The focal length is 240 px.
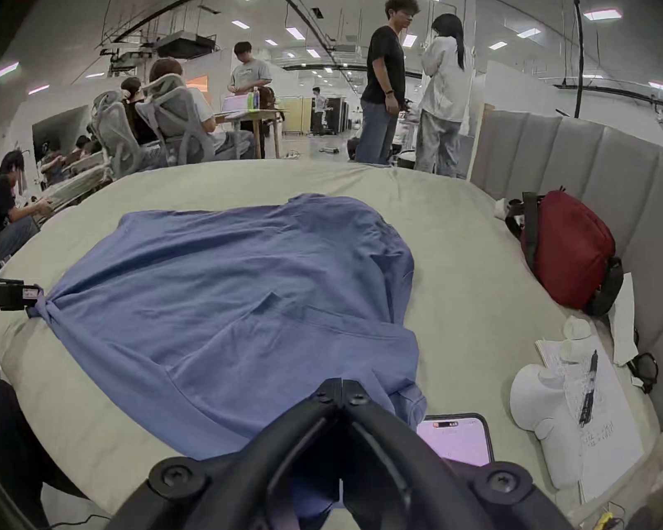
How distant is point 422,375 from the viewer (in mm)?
195

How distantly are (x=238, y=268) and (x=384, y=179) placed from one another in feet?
1.989

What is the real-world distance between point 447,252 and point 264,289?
304 mm

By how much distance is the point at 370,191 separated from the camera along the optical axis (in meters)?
0.617

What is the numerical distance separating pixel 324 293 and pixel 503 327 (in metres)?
0.235

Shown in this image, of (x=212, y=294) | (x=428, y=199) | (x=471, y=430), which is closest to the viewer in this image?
(x=471, y=430)

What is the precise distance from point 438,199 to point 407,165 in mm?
2401

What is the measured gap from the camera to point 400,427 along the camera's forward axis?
0.209 ft

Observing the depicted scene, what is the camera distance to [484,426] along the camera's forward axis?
141 millimetres

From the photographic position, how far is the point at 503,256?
38.0cm

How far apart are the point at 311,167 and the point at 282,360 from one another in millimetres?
781

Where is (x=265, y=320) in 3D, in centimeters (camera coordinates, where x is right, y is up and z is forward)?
(-7.1, -5.9, 24.2)

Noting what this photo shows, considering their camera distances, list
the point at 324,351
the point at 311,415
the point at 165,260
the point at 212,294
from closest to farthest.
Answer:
the point at 311,415 < the point at 324,351 < the point at 212,294 < the point at 165,260

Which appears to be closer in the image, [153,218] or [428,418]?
[428,418]

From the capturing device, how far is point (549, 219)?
31.7 cm

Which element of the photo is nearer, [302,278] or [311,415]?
[311,415]

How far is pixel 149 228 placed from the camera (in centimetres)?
42.0

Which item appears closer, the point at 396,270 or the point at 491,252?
the point at 396,270

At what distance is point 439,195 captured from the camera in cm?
65.9

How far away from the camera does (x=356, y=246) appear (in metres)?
0.337

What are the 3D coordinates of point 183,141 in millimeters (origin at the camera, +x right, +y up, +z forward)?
(-914, 763, 1140)

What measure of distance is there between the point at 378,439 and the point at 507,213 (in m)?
0.686

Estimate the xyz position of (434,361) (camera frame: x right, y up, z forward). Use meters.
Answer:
(0.102, -0.096, 0.207)
